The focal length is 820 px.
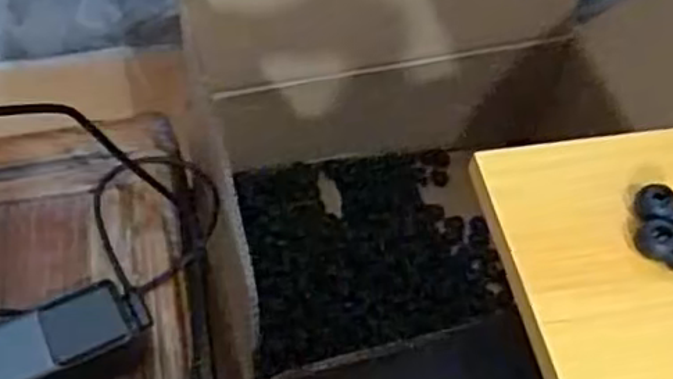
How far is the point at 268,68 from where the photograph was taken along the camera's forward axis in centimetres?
78.8

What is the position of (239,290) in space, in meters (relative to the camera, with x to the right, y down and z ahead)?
(-0.077, 0.078, 0.642)

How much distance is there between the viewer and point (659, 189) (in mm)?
374

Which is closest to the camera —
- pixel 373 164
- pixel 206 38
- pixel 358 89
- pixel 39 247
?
pixel 39 247

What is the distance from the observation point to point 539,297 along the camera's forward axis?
0.353 m

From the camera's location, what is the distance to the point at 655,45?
0.861 m

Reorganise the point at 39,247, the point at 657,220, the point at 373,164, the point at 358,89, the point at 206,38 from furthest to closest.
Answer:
the point at 373,164
the point at 358,89
the point at 206,38
the point at 39,247
the point at 657,220

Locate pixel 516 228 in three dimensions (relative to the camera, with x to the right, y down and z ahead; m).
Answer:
(0.079, 0.016, 0.370)

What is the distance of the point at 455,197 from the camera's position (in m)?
1.007

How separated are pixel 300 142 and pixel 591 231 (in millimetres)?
564

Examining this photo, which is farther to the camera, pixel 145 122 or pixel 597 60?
pixel 597 60

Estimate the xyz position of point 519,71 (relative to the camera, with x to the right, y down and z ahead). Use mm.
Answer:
(199, -130, 905)

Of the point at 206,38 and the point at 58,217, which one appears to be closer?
the point at 58,217

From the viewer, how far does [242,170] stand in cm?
91.5

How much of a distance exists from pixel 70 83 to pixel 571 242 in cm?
81.9

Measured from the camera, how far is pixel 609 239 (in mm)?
370

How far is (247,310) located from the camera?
64.0cm

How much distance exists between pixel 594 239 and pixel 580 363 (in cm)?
5.9

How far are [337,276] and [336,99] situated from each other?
0.185 m

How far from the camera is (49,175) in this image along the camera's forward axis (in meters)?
0.671

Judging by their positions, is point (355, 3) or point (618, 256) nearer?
point (618, 256)

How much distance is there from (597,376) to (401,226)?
564 millimetres

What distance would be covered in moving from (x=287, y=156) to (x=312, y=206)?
72mm
